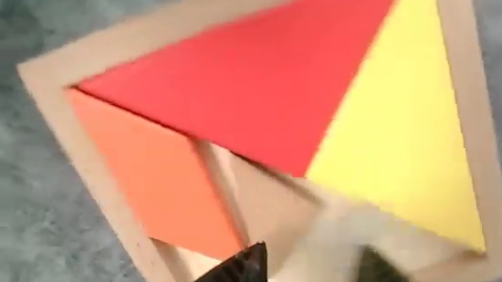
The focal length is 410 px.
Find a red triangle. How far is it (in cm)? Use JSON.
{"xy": [254, 86], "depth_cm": 11.6}
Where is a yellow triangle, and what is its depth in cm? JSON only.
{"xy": [392, 152], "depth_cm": 12.6}
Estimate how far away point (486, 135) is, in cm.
12.8
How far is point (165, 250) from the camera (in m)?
0.137
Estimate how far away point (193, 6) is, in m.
0.109
